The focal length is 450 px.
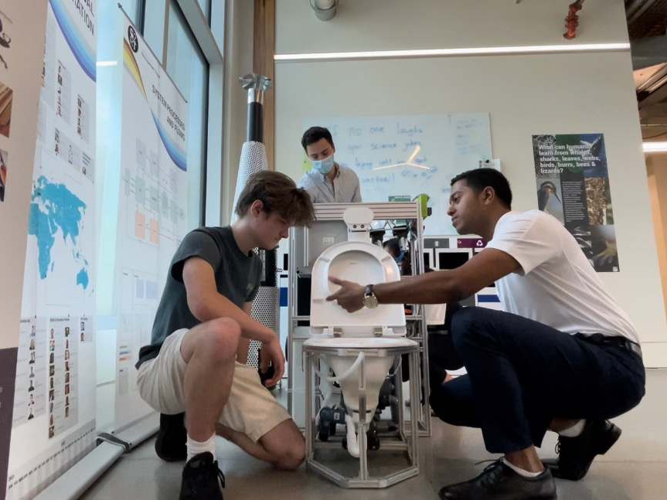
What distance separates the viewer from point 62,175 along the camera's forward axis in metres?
1.40

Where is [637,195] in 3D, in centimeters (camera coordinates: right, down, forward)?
(277, -49, 413)

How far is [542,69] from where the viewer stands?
4.29 meters

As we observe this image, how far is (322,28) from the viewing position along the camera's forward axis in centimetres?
432

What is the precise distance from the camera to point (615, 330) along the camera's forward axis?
139 centimetres

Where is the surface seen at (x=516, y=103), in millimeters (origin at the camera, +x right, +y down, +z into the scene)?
(1717, -1378, 4234)

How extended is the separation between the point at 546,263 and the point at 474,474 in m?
0.75

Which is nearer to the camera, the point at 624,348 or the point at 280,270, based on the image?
the point at 624,348

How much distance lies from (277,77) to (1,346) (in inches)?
153

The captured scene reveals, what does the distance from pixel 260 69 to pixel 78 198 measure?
3.11 meters

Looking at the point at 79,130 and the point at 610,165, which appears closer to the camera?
the point at 79,130

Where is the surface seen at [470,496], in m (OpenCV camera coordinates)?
(0.38, 0.70, 1.27)

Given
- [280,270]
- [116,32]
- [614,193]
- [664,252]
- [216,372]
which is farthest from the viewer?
[664,252]

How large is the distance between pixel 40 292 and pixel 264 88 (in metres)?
2.65

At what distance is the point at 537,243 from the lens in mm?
1372

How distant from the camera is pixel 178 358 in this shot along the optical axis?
4.43 feet

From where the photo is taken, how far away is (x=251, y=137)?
3.41 m

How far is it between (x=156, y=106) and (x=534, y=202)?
3.32 meters

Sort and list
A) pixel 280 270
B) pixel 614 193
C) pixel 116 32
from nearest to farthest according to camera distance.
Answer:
1. pixel 116 32
2. pixel 280 270
3. pixel 614 193

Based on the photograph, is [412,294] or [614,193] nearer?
[412,294]

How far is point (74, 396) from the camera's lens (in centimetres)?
147

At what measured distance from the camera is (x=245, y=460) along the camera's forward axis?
1.68m

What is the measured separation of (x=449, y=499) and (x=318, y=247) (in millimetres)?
1223
